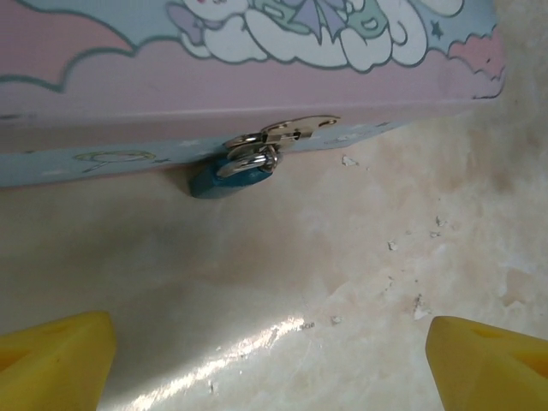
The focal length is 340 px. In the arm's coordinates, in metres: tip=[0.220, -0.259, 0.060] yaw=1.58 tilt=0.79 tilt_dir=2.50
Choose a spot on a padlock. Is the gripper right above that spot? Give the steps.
Padlock: pixel (229, 178)
Spot straight below the gripper: (209, 308)
Gap right in the image: about -0.006 m (measured parallel to the ground, though from here the point appears right of the landing spot)
Gap up in the image: about 0.047 m
Image right, in the arm's axes = (cos(yaw), sin(yaw)) = (cos(1.58), sin(1.58)) = (-0.009, 1.000)
Image up, in the arm's axes = (-sin(yaw), cos(yaw)) = (-1.000, -0.009)
Move = gap right * image right + gap up * image up = -0.006 * (-0.009, 1.000) + 0.047 * (-1.000, -0.009) = (-0.047, -0.006) m
Target = tip + move = (0.220, -0.259) + (-0.047, -0.006) = (0.173, -0.265) m
Length of the move = sqrt((-0.047)^2 + (-0.006)^2) = 0.047 m
Lined up (within 0.02 m)? 0.047 >= 0.02, so no
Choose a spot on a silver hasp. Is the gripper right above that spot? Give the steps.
Silver hasp: pixel (287, 134)
Spot straight below the gripper: (209, 308)
Gap right in the image: about -0.003 m
Gap up in the image: about 0.053 m
Image right, in the arm's axes = (cos(yaw), sin(yaw)) = (cos(1.58), sin(1.58)) = (-0.009, 1.000)
Image up, in the arm's axes = (-sin(yaw), cos(yaw)) = (-1.000, -0.009)
Move = gap right * image right + gap up * image up = -0.003 * (-0.009, 1.000) + 0.053 * (-1.000, -0.009) = (-0.053, -0.003) m
Target = tip + move = (0.220, -0.259) + (-0.053, -0.003) = (0.167, -0.262) m
Length of the move = sqrt((-0.053)^2 + (-0.003)^2) = 0.053 m
Lined up (within 0.02 m)? 0.053 >= 0.02, so no
